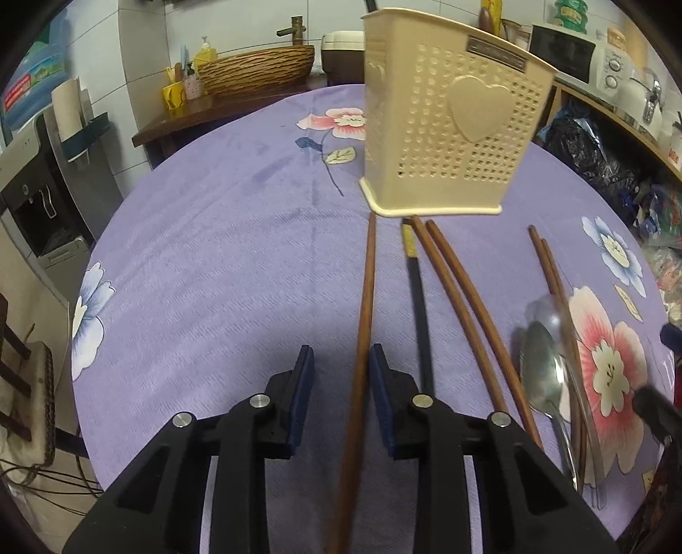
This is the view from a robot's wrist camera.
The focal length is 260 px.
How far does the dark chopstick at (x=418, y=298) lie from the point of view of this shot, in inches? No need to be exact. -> The dark chopstick at (x=418, y=298) sits about 6in away.
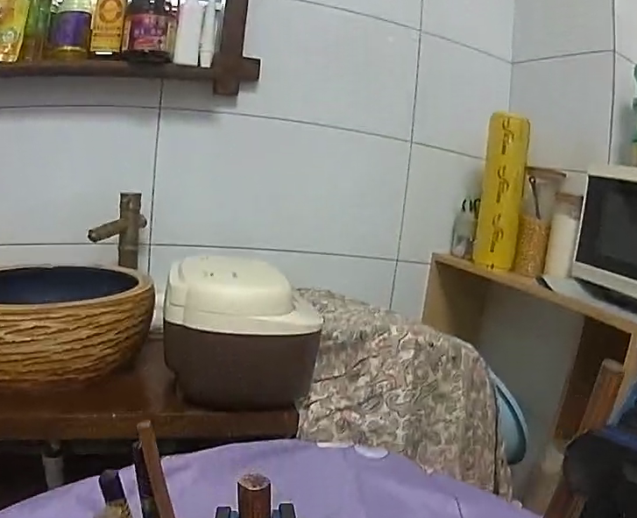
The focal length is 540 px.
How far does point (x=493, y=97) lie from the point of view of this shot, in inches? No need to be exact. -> Point (x=493, y=97) sits about 53in away.
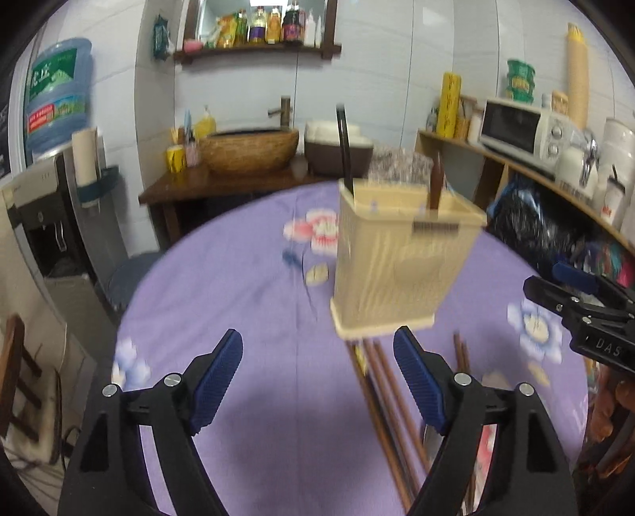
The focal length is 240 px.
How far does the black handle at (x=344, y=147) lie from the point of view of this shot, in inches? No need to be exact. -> The black handle at (x=344, y=147) sits about 8in away.
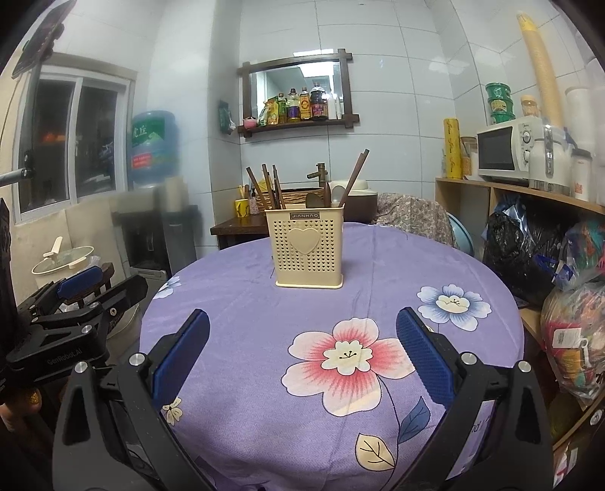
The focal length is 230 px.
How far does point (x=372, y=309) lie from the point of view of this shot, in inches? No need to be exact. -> Point (x=372, y=309) sits about 14in away.
